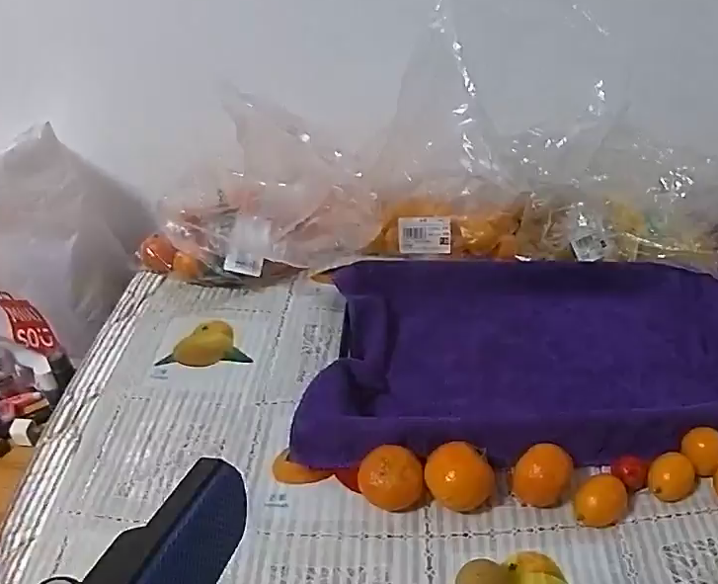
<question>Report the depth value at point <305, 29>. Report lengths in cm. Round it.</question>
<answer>Depth: 62 cm.</answer>
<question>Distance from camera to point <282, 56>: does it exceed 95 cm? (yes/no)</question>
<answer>No.</answer>
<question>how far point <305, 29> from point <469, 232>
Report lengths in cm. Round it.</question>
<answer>They're about 29 cm apart.</answer>
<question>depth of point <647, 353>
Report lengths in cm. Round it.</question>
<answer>Close to 47 cm.</answer>
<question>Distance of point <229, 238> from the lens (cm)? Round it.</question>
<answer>Roughly 57 cm from the viewpoint.</answer>
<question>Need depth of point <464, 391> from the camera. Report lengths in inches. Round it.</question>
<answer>18 in or so.</answer>
